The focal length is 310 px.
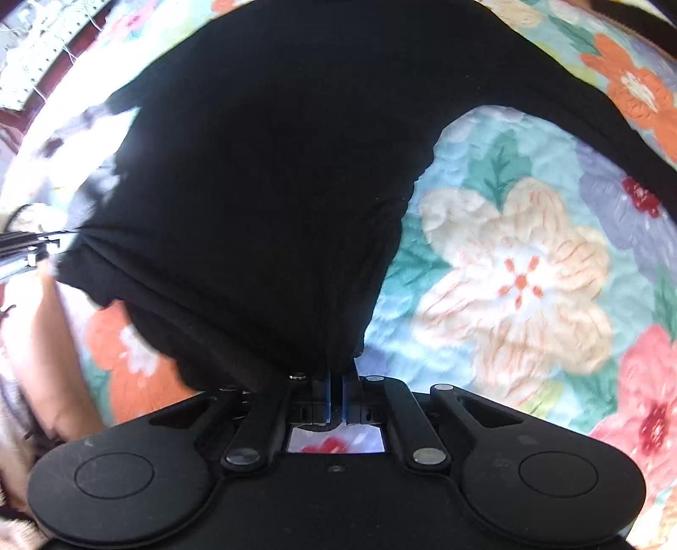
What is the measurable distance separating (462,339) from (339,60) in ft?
0.774

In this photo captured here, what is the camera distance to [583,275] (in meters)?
0.173

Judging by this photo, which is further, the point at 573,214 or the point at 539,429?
the point at 573,214

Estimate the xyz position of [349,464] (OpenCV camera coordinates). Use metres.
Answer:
(0.003, 0.034, 0.056)

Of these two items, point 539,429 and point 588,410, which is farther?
point 588,410

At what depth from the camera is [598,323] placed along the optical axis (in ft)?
0.543

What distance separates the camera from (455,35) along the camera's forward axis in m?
0.191

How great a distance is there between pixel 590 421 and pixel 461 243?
0.161m

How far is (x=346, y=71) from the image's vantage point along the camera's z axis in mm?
208

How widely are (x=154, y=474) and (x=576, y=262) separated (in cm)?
24.8

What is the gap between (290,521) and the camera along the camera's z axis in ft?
0.136

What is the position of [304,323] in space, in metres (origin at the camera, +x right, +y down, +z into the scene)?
(-0.018, 0.018, 0.185)

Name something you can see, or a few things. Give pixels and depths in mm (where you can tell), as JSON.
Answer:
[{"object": "dark wooden rail", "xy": [50, 71]}, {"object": "floral quilt", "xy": [520, 270], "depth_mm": 186}]

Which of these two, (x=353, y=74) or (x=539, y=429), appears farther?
(x=353, y=74)

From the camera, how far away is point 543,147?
0.196 m

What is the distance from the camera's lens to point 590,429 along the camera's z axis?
0.504 feet

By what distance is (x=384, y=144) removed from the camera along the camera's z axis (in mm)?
195

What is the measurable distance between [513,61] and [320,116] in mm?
170
